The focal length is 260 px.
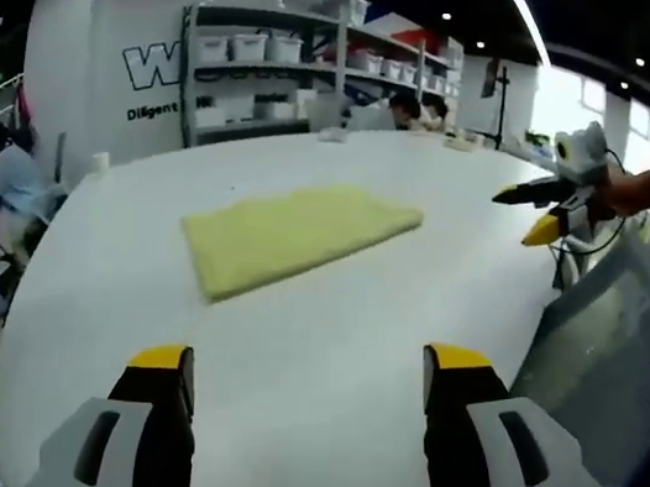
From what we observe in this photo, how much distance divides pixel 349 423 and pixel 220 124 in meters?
2.241

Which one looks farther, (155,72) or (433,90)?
(433,90)

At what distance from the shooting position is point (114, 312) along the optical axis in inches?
8.77

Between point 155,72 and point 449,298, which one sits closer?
point 449,298

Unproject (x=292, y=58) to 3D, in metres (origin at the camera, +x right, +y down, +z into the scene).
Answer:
(-0.283, -1.661, 1.934)

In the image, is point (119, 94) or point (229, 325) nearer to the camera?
point (229, 325)

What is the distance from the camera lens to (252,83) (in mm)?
2364

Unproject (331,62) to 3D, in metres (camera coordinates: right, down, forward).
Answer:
(0.097, -2.069, 2.500)

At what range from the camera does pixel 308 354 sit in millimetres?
220

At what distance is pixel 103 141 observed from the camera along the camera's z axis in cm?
164.3

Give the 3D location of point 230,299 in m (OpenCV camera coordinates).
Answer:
(-0.102, 0.062, 0.269)

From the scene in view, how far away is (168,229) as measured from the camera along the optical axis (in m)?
0.385

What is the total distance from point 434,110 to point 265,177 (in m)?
2.435

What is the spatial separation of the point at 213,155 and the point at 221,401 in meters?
0.848

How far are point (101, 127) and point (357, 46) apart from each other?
3.279m

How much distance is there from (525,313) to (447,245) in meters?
0.171

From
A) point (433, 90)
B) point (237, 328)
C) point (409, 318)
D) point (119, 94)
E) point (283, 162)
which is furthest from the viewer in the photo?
point (433, 90)

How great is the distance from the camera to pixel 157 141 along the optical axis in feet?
6.671

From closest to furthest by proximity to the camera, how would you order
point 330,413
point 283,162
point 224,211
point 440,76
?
point 330,413
point 224,211
point 283,162
point 440,76

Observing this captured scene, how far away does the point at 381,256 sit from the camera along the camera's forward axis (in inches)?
14.03

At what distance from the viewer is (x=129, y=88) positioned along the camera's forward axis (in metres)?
1.594

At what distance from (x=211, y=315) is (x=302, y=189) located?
358mm

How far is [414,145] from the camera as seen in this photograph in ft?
3.902
